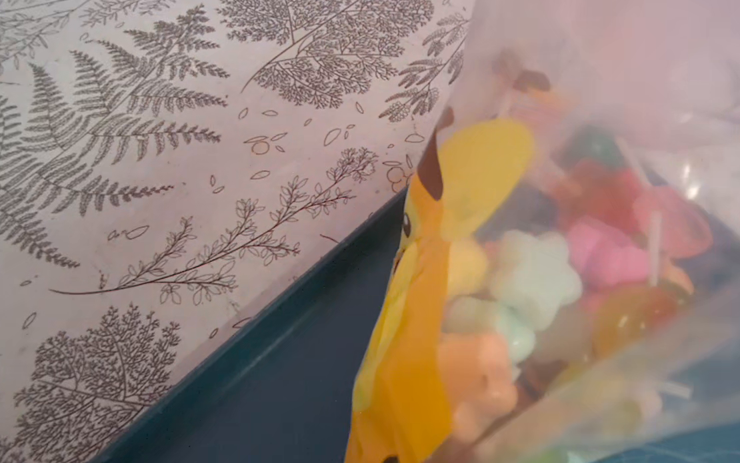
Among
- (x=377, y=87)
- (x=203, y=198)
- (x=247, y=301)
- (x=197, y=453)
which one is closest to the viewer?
(x=197, y=453)

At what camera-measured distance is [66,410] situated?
0.535 feet

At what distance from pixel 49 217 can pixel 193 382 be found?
9.3 cm

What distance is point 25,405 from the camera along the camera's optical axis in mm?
165

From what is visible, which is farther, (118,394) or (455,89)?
(455,89)

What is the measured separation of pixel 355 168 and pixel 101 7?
6.32 inches

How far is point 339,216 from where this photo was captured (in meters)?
0.188

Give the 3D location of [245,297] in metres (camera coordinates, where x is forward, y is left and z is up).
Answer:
(0.176, 0.044, -0.023)

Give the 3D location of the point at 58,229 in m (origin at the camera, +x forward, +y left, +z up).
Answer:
(0.193, 0.117, 0.001)

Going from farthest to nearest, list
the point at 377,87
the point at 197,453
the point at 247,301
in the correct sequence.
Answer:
the point at 377,87 > the point at 247,301 > the point at 197,453

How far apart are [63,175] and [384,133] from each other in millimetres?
132

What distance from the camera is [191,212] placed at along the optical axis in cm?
19.3

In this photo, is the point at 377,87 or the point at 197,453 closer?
the point at 197,453

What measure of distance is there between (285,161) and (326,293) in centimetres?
6.2

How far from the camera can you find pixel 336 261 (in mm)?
172

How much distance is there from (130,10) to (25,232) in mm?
119

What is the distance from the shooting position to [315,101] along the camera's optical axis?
0.707 feet

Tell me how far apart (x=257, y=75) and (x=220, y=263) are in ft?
0.299

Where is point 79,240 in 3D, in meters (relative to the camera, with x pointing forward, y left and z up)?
(0.190, 0.109, -0.003)

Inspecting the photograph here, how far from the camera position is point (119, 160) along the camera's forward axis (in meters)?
0.206

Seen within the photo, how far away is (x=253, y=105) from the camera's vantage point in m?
0.215

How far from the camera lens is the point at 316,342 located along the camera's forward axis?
0.535 feet

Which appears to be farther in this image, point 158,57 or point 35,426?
point 158,57
